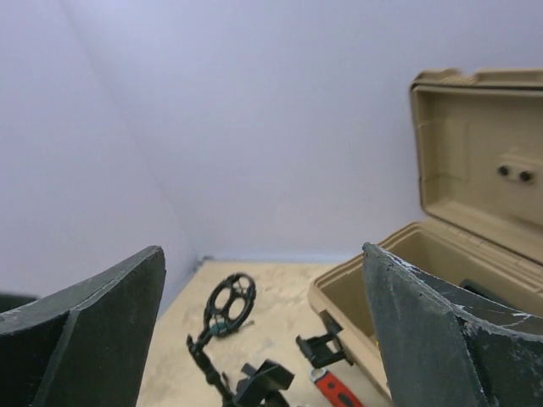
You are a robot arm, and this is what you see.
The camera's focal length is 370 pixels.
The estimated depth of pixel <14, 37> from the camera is 76 cm.
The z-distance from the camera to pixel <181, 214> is 109 cm.
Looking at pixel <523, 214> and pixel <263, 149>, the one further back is pixel <263, 149>.
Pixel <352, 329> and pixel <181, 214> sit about 73 cm from each other.
